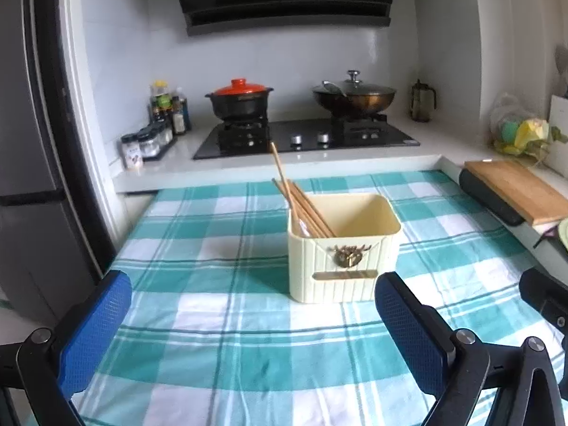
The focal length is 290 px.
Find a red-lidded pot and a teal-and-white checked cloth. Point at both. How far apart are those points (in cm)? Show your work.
Red-lidded pot: pixel (242, 102), depth ≈ 97.8 cm
Teal-and-white checked cloth: pixel (223, 384), depth ≈ 31.0 cm
Offset across the image ≈ 54.8 cm
Depth offset = 97.8 − 31.0 = 66.8 cm
Distance = √(offset across the image² + depth offset²) = √(54.8² + 66.8²) = 86.4 cm
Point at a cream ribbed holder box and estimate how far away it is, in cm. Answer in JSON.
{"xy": [341, 268], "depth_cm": 38.4}
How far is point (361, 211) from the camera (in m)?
0.476
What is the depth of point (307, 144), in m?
0.938
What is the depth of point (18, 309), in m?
1.197
